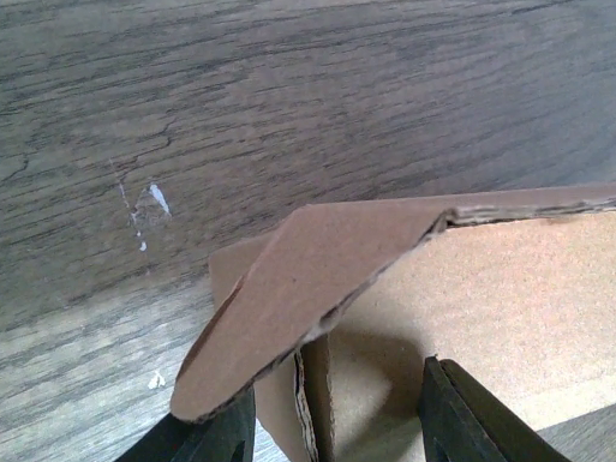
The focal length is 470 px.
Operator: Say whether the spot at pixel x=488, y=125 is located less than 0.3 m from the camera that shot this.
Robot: yep
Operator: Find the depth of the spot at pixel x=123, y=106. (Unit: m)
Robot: 0.165 m.
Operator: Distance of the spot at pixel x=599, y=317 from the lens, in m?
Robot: About 0.111 m from the camera.
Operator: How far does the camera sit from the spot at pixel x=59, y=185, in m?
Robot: It's roughly 0.159 m from the lens.
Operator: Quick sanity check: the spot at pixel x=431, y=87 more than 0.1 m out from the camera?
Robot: yep
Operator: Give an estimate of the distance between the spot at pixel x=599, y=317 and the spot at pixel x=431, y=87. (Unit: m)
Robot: Approximately 0.130 m.
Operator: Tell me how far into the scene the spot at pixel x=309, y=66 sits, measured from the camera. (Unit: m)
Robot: Maybe 0.188 m.
